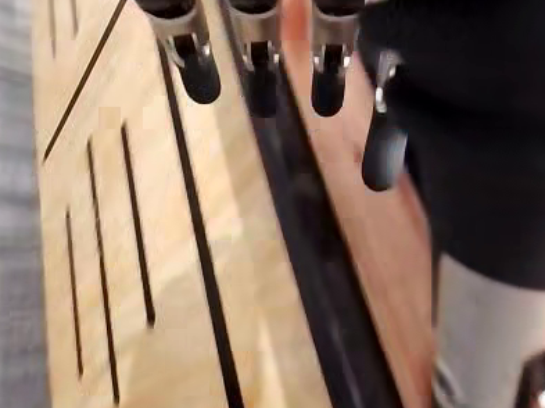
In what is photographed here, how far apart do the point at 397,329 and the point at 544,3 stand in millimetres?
136

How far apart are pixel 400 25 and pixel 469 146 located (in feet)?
0.062

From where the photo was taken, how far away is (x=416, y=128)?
0.202ft

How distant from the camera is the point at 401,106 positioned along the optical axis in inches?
2.47

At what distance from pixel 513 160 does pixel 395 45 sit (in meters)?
0.023

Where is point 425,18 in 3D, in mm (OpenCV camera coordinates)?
(19, -23, 52)

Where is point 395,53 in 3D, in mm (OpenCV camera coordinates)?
(18, -22, 59)

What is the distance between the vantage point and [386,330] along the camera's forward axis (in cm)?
16.0

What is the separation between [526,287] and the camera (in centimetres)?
6.2

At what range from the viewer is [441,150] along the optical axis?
59mm

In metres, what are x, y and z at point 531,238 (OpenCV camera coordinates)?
(0.037, 0.005, 0.057)

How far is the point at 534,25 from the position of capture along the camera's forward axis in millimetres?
42

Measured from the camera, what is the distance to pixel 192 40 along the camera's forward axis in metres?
0.144

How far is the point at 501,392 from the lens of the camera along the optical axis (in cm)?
7.7

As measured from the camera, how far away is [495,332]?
0.228 feet
